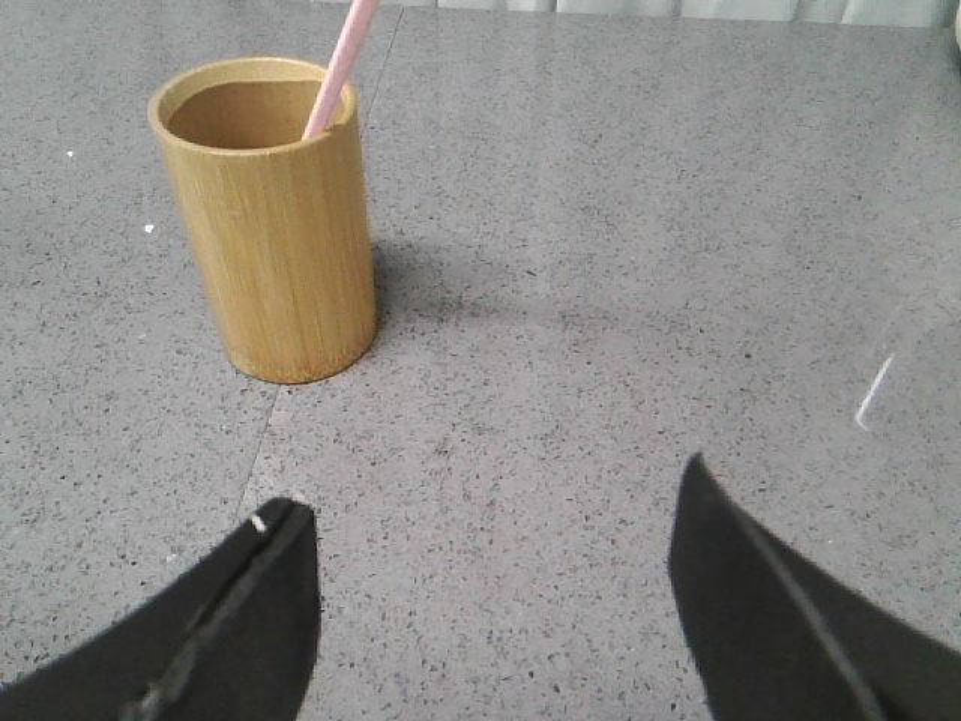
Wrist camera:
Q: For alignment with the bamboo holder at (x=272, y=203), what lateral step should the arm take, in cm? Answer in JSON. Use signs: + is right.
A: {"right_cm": -8}
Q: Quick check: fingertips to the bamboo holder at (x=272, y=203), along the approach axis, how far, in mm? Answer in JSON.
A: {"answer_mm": 195}
